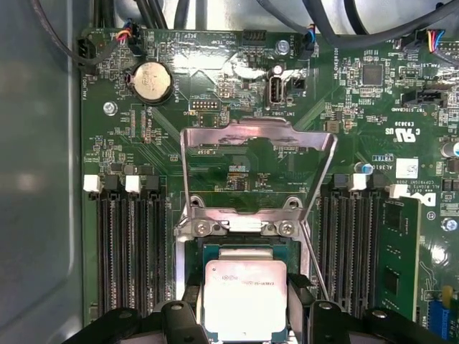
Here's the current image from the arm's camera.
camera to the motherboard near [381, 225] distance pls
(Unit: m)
0.158 m
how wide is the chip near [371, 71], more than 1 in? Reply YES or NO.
NO
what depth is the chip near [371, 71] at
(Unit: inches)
6.3 in
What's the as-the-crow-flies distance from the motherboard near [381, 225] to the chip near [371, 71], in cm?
8.8 cm
